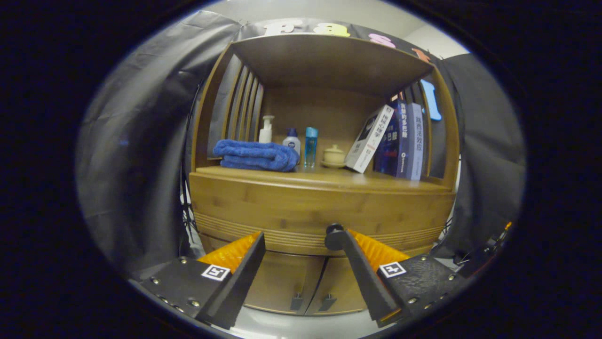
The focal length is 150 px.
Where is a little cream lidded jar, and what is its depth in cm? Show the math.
Pixel: (335, 154)
Edges: (323, 154), (345, 157)
Size in pixels = sqrt((345 - 323)^2 + (157 - 154)^2) = 22 px
True size: about 7.2 cm
Depth = focal length * true size / size in pixels = 150 * 7.2 / 22 = 49.1 cm
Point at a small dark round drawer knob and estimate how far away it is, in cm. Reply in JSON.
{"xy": [334, 228], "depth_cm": 19.6}
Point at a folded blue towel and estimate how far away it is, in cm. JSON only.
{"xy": [257, 156], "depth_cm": 28.0}
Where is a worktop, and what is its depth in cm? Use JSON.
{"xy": [324, 180], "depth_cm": 24.3}
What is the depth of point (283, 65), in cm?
37.5
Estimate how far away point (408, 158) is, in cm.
36.2
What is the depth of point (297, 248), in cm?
22.6
